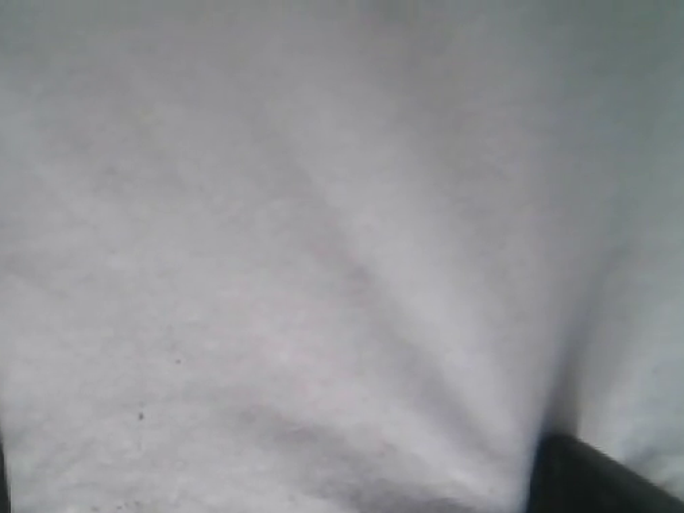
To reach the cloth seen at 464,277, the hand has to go right.
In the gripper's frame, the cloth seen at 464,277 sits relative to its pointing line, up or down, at 3.8 centimetres up.
